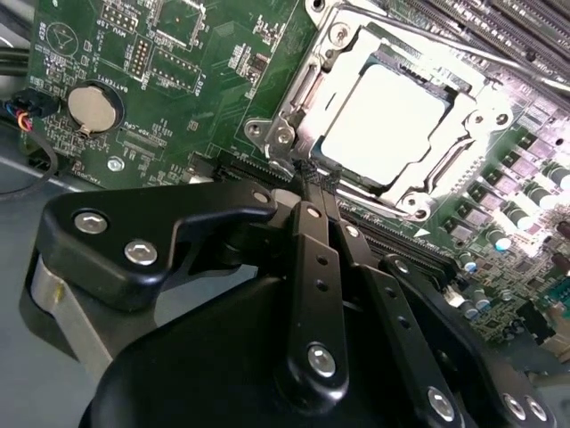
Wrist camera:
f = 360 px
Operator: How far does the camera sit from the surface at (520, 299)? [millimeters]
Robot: It's about 212 mm away.
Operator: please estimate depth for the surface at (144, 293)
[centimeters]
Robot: Roughly 7.0 cm from the viewpoint.
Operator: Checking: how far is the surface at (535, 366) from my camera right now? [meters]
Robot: Close to 0.205 m.
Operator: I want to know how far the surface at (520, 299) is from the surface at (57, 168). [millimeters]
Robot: Around 260 mm, point to point.
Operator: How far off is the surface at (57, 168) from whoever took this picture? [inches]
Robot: 6.1 in.
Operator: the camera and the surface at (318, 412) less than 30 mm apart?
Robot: Nope
